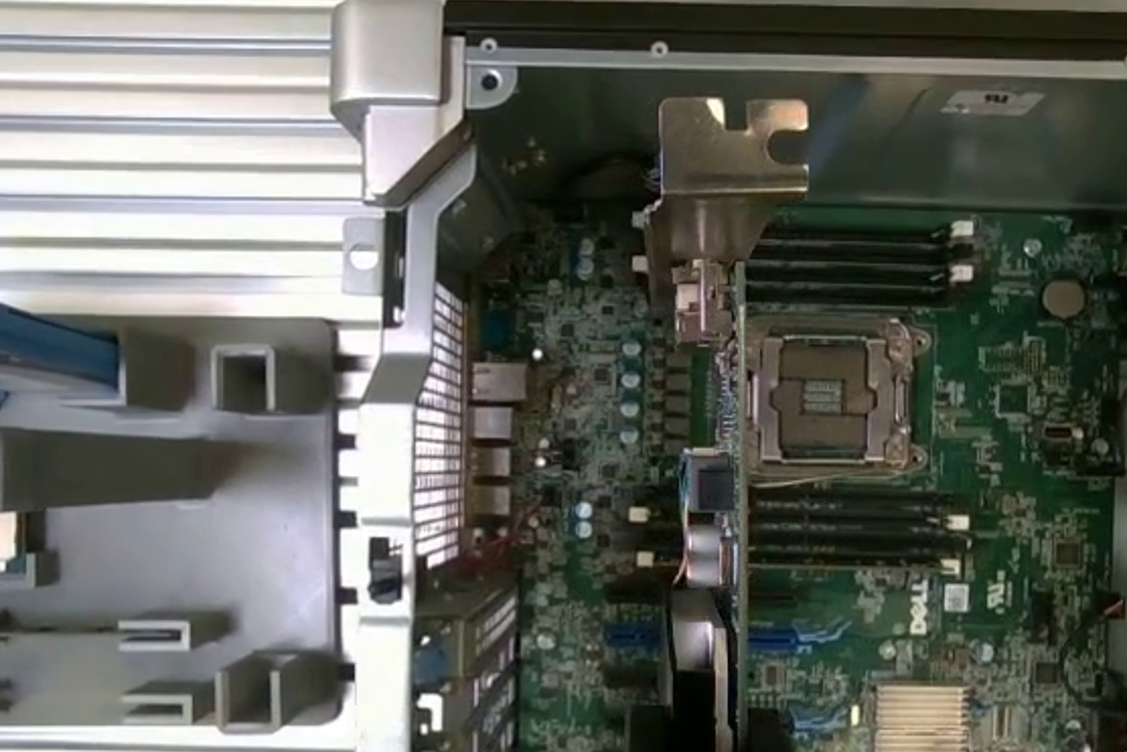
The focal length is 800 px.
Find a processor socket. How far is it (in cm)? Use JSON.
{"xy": [834, 392], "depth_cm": 37.8}
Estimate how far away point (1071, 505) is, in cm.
38.1
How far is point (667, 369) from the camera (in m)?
0.373
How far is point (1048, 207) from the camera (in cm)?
37.5
